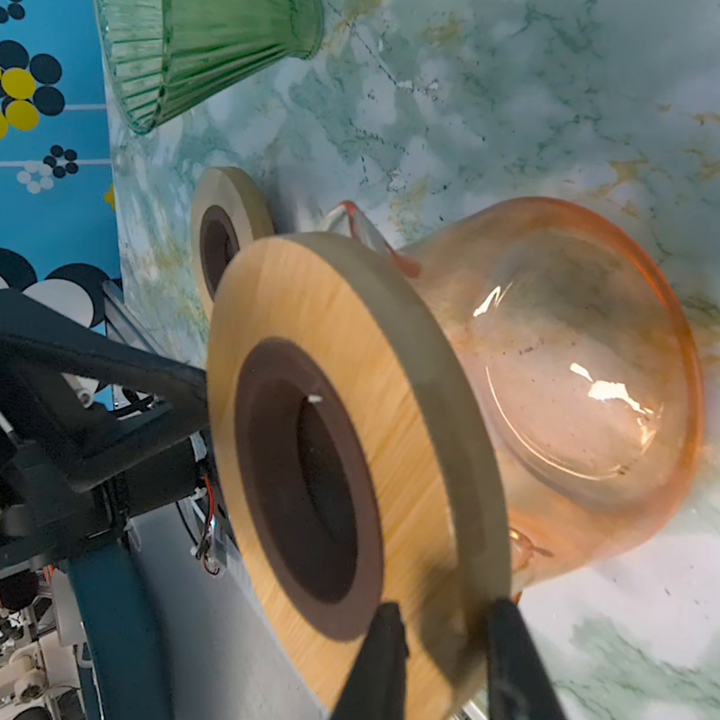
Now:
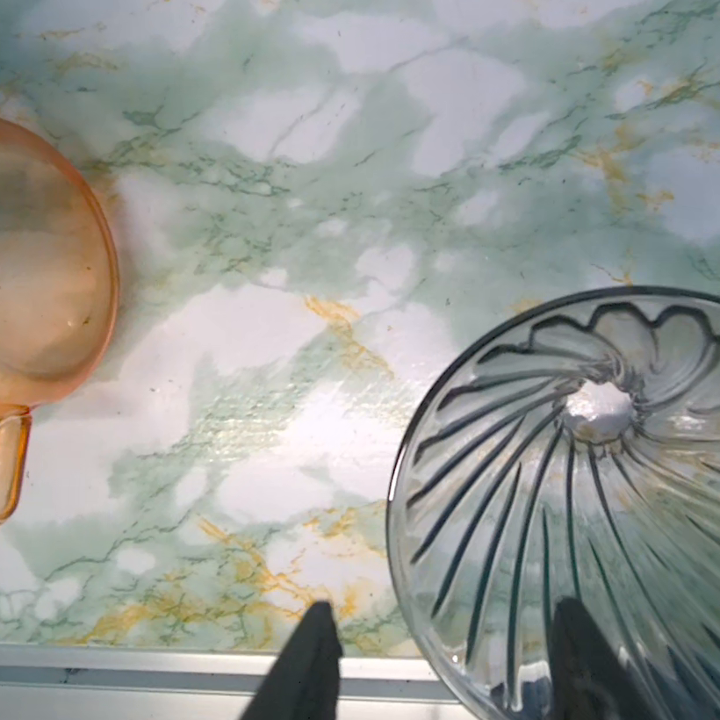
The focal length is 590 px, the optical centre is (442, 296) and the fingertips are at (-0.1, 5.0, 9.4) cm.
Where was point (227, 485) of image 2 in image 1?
out of view
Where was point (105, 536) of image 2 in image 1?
[553, 668]
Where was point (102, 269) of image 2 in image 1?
[672, 430]
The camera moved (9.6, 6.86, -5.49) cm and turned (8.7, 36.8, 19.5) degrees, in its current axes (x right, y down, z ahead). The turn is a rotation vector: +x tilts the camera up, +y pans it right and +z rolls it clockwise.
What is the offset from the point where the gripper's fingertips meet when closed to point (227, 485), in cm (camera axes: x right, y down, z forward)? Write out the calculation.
Same point in image 1: out of view, so can't triangulate
Depth by eye ~ 23.6 cm
Right of the camera ~ -8.6 cm
Down from the camera ~ 7.1 cm
Offset = (right, down, depth) - fingertips = (-8.6, 7.1, 23.6) - (-0.1, 5.0, 9.4) = (-8.5, 2.1, 14.2) cm
Between the fingers? no
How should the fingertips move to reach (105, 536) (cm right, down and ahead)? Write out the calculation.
Same point in image 1: (553, 668)
Lens distortion: small
With the camera's turn undone = (553, 668) rotated by (-8.7, -36.8, -19.5) degrees = (312, 817)
Disparity in y = 817 - 536 = 281 px
Pixels from centre = 817 - 296 = 521 px
Depth = (focal length * move down - pixels from centre * move ahead) / disparity = (590 * 6.86 - 521 * (-5.49)) / 281 = (4047.4 - (-2860.29)) / 281 = 6907.69 / 281 = 24.6 cm
Right of the camera ~ -14.2 cm
Down from the camera ~ 9.5 cm
Offset = (right, down, depth) - fingertips = (-14.2, 9.5, 24.6) - (-0.1, 5.0, 9.4) = (-14.1, 4.5, 15.2) cm
Between the fingers? no
